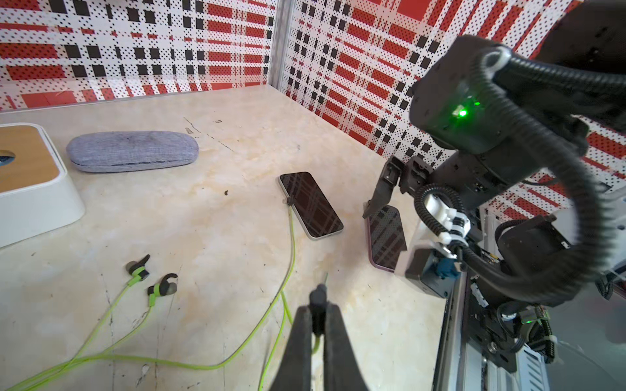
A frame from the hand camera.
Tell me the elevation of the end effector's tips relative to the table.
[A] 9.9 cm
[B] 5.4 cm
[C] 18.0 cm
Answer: C
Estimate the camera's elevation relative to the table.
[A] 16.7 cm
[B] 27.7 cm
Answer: B
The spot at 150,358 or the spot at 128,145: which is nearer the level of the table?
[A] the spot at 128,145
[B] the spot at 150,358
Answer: B
